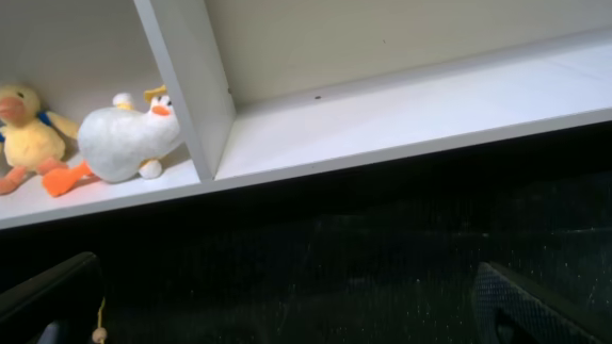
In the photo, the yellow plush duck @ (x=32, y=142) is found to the left of the gripper.
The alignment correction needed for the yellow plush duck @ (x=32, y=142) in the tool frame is 29.3 cm left and 11.1 cm down.
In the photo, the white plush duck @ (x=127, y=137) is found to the left of the gripper.
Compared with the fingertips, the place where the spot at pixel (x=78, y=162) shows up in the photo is higher.
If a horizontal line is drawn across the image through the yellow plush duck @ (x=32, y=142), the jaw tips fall below it.
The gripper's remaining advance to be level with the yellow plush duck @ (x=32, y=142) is 30.0 cm.
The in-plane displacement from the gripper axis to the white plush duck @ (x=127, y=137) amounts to 14.0 cm left and 6.9 cm down.
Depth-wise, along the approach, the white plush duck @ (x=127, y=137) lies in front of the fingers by 22.6 cm.
